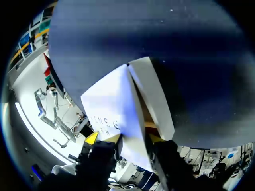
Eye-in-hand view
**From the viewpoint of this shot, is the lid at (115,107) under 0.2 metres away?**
yes

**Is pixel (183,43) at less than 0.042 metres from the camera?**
no

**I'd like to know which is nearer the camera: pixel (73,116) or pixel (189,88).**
Comparing how far pixel (73,116) and pixel (189,88) are from the camera, the nearer is pixel (189,88).

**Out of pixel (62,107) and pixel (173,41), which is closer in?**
Pixel (62,107) and pixel (173,41) differ in depth, and the closer of them is pixel (173,41).

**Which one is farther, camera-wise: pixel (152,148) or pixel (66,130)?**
Given pixel (152,148) and pixel (66,130), the farther one from the lens is pixel (66,130).

